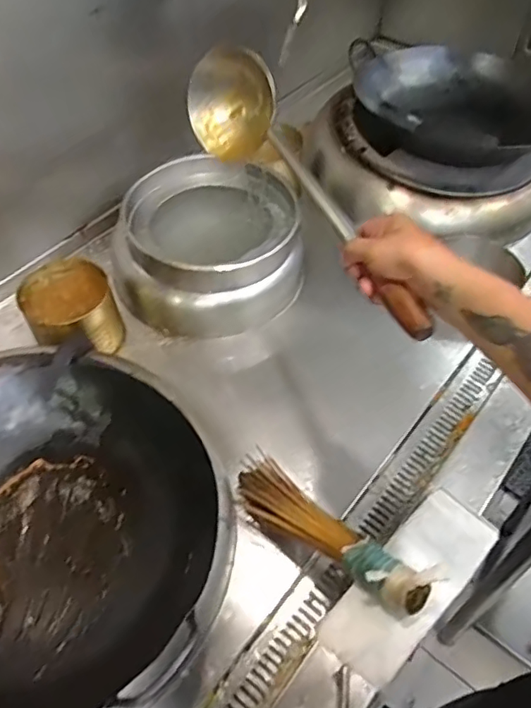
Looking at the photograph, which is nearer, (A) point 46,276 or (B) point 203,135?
(B) point 203,135

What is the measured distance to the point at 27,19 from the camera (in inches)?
40.37

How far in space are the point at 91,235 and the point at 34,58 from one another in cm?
36.3

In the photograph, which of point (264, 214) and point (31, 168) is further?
point (31, 168)

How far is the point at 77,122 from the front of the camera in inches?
45.81

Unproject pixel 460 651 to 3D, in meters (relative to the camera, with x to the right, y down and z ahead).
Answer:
(0.434, 0.661, 1.219)

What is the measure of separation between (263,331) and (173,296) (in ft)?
0.593

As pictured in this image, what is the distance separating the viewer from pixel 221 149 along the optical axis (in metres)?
0.799

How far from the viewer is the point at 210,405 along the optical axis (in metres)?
1.082

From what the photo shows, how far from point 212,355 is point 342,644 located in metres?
0.585

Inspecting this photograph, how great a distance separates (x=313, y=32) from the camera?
5.173ft

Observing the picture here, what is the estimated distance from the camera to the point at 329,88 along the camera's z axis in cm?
169.6

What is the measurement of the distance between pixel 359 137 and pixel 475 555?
83.1 cm

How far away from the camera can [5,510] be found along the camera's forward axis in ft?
2.324

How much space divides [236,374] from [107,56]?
2.304ft

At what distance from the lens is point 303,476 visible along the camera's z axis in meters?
0.826

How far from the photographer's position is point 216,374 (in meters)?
1.076

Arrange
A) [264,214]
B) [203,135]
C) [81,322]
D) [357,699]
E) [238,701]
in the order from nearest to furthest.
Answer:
[357,699], [238,701], [203,135], [81,322], [264,214]

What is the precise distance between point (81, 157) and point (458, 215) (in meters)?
0.801

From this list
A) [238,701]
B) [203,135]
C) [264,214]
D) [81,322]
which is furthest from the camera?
[264,214]

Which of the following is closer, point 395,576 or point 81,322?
point 395,576

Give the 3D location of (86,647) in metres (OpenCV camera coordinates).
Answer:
(-0.194, 0.319, 0.583)

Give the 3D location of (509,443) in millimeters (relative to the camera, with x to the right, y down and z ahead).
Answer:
(348, 128, 790)
